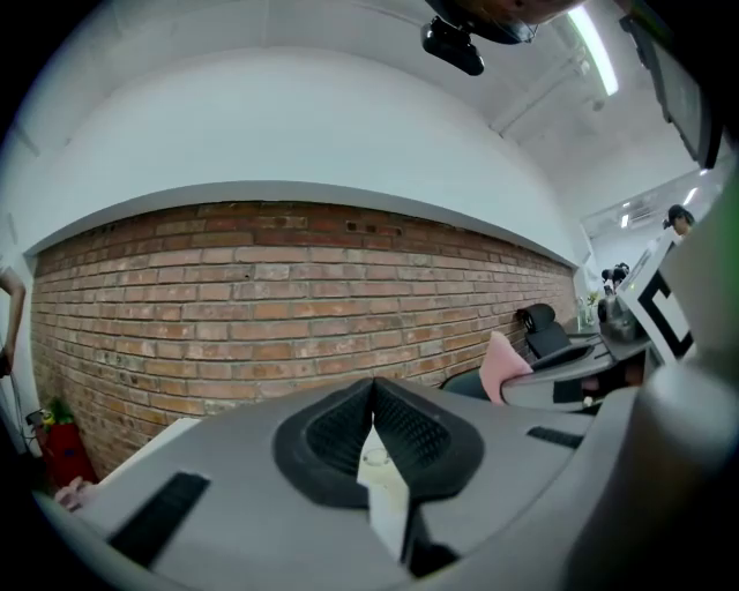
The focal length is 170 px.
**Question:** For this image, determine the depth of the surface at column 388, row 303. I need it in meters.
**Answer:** 0.597 m

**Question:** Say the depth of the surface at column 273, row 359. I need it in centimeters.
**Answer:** 44.4 cm

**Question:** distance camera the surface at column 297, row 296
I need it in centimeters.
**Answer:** 50.1 cm

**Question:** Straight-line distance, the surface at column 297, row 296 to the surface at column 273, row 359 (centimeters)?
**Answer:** 20.2 cm

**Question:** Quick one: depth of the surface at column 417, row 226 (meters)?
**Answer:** 0.702 m

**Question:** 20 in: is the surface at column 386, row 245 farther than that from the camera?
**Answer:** Yes

